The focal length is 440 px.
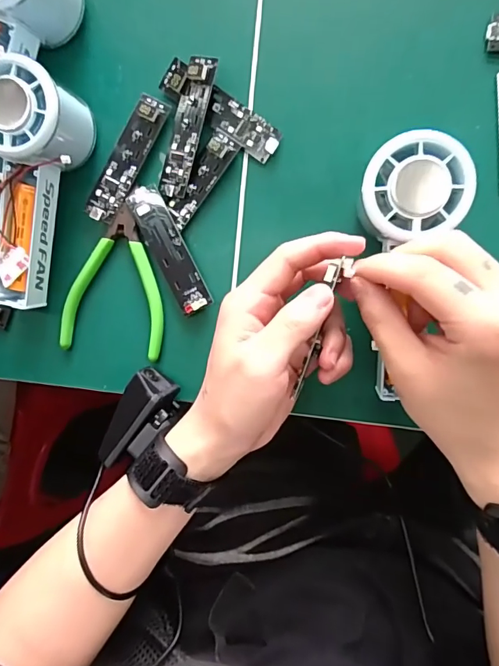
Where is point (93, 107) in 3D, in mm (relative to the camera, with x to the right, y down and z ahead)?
(-112, -161, 317)

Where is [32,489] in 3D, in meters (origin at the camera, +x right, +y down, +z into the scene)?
(-0.355, 0.257, 0.724)

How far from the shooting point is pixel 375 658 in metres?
0.313

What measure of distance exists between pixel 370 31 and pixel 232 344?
23.3cm

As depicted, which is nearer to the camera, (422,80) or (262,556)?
(422,80)

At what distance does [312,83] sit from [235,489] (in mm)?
317

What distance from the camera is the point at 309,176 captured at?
0.298m

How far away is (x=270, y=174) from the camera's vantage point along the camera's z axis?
304 millimetres

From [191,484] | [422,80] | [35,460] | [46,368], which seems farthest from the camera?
[35,460]

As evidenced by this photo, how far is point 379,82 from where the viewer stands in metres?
0.297

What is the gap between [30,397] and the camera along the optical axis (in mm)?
686

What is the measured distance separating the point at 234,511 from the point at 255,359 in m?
0.197

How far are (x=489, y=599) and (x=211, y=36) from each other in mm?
412

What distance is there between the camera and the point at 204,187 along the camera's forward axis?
306 mm

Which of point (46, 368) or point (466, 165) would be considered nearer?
point (466, 165)

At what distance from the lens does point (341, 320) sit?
0.262 m

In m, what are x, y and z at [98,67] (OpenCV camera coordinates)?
(-0.108, -0.190, 0.318)

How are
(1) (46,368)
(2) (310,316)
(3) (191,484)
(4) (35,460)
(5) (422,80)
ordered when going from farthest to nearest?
(4) (35,460), (1) (46,368), (5) (422,80), (3) (191,484), (2) (310,316)

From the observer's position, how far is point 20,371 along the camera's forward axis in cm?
33.8

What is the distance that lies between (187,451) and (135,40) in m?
0.286

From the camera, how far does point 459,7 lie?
286 millimetres

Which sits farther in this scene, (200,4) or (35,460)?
(35,460)

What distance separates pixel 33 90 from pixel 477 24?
0.281 meters
